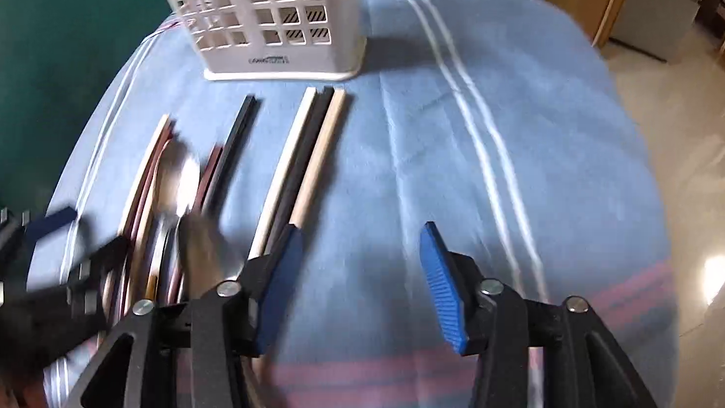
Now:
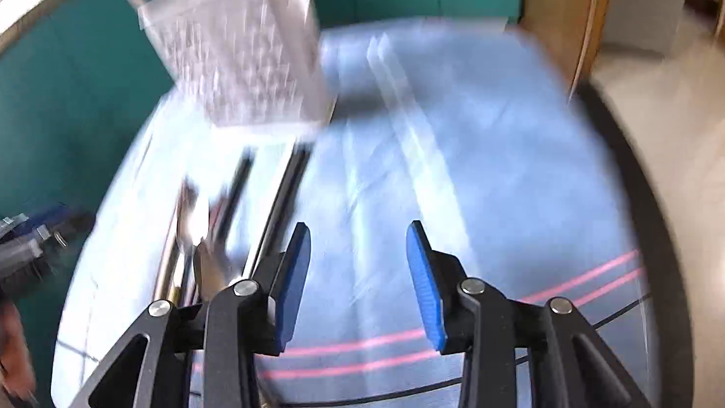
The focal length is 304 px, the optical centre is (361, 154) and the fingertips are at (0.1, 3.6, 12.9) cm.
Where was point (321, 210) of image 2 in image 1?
[347, 182]
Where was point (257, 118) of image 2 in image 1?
[270, 57]
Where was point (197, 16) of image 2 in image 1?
out of view
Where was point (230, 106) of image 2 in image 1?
[236, 41]
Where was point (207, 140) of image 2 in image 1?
[199, 83]
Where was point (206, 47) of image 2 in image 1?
out of view
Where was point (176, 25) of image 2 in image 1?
out of view
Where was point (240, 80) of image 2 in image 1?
[253, 11]
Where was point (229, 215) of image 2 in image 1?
[227, 176]
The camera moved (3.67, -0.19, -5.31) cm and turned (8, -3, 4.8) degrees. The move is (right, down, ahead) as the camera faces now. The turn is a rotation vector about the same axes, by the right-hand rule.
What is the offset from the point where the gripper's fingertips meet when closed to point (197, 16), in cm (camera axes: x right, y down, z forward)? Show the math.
In image 1: out of view, so can't triangulate
Estimated depth ≈ 19.8 cm
Right of the camera ≈ -13.1 cm
Down from the camera ≈ -11.0 cm
From the fingertips = (right, down, depth) - fingertips = (-13.1, -11.0, 19.8) - (0.1, 3.6, 12.9) = (-13.2, -14.6, 6.9) cm
Between the fingers? no
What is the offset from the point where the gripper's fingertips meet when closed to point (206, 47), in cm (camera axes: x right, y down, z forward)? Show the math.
In image 1: out of view, so can't triangulate
Estimated depth ≈ 22.3 cm
Right of the camera ≈ -13.2 cm
Down from the camera ≈ -9.1 cm
From the fingertips = (right, down, depth) - fingertips = (-13.2, -9.1, 22.3) - (0.1, 3.6, 12.9) = (-13.3, -12.7, 9.4) cm
Between the fingers? no
